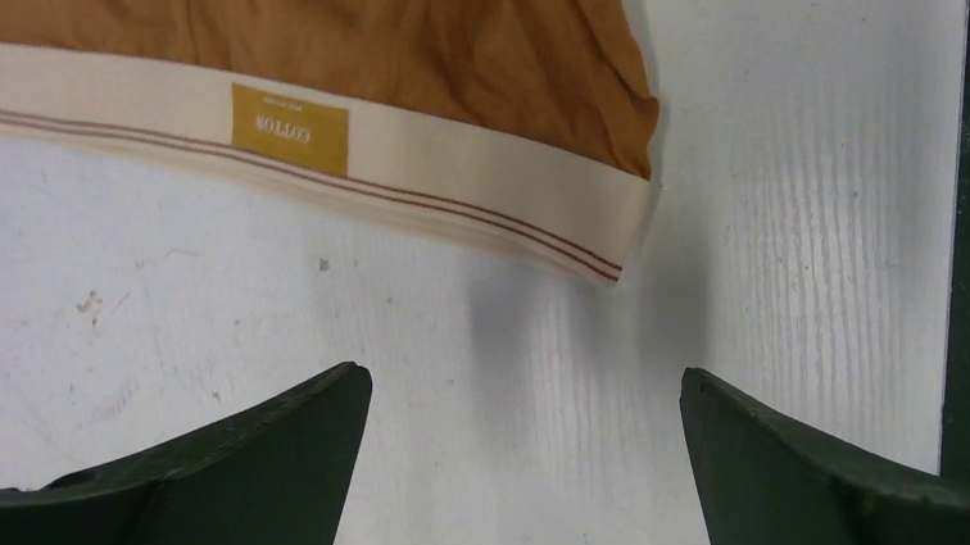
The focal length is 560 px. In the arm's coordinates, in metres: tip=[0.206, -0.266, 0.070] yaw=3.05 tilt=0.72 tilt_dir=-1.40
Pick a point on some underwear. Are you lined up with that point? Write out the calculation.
Underwear: at (447, 118)
Spot straight below the gripper: (564, 331)
Error right in the image: about -0.043 m
Error up in the image: about 0.076 m
Image right, in the arm's axes = (cos(yaw), sin(yaw)) = (cos(3.05), sin(3.05)) = (-0.996, 0.091)
Image up, in the arm's axes = (-sin(yaw), cos(yaw)) = (-0.091, -0.996)
Move = error right * image right + error up * image up = -0.043 * (-0.996, 0.091) + 0.076 * (-0.091, -0.996) = (0.036, -0.080) m
New position = tip + move = (0.206, -0.266) + (0.036, -0.080) = (0.242, -0.346) m
Distance to move = sqrt(0.036^2 + (-0.080)^2) = 0.088 m
Lined up (within 0.02 m)? 0.088 >= 0.02, so no
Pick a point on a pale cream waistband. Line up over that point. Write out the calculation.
Pale cream waistband: at (450, 180)
Spot straight below the gripper: (564, 331)
Error right in the image: about -0.043 m
Error up in the image: about 0.054 m
Image right, in the arm's axes = (cos(yaw), sin(yaw)) = (cos(3.05), sin(3.05)) = (-0.996, 0.091)
Image up, in the arm's axes = (-sin(yaw), cos(yaw)) = (-0.091, -0.996)
Move = error right * image right + error up * image up = -0.043 * (-0.996, 0.091) + 0.054 * (-0.091, -0.996) = (0.038, -0.058) m
New position = tip + move = (0.206, -0.266) + (0.038, -0.058) = (0.244, -0.324) m
Distance to move = sqrt(0.038^2 + (-0.058)^2) = 0.069 m
Lined up already (within 0.02 m)? 0.069 >= 0.02, so no
